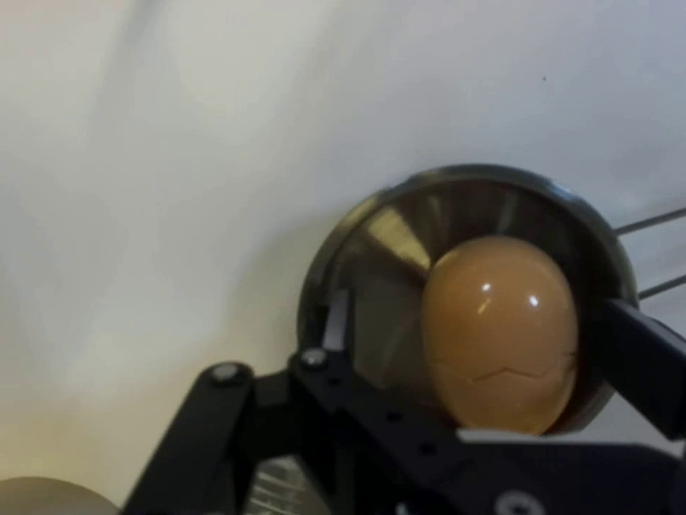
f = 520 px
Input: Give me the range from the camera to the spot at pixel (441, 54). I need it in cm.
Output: 15.3 cm
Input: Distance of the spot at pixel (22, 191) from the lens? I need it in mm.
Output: 174 mm
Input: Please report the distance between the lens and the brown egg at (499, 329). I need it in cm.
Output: 14.6 cm
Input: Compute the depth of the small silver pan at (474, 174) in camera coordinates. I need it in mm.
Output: 154 mm
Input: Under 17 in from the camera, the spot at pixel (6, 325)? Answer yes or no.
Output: yes
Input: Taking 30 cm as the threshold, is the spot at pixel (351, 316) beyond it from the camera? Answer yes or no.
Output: no
